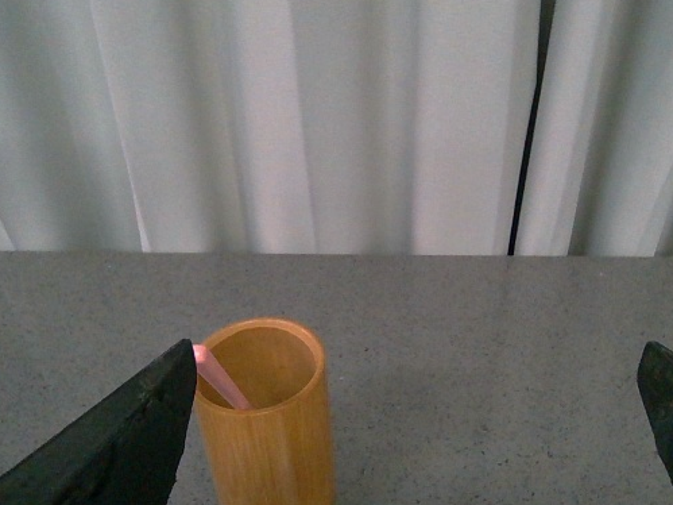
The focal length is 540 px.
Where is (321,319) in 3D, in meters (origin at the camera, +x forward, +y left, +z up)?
(0.549, 0.014, -0.067)

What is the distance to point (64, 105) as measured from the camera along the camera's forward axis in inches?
24.09

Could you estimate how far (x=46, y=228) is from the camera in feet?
2.223

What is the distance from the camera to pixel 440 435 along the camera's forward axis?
16.44 inches

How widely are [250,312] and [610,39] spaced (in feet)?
1.504

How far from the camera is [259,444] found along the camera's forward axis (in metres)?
0.290

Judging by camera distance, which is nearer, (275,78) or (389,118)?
(275,78)

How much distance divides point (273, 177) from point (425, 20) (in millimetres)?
231

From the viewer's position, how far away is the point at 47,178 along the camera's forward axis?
0.645 meters

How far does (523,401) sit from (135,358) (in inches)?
13.77

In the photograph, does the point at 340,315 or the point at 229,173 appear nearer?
the point at 340,315

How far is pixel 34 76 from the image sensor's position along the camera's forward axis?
585 millimetres

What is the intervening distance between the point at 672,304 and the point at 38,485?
0.622m

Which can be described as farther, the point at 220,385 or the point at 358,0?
the point at 358,0

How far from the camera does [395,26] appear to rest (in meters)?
0.533

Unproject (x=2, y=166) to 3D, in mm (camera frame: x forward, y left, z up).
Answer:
(620, 378, 97)

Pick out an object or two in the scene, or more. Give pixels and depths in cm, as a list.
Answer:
- chopstick (219, 378): 24.2 cm
- holder (265, 439): 28.8 cm

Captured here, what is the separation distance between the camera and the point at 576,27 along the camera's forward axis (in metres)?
0.493
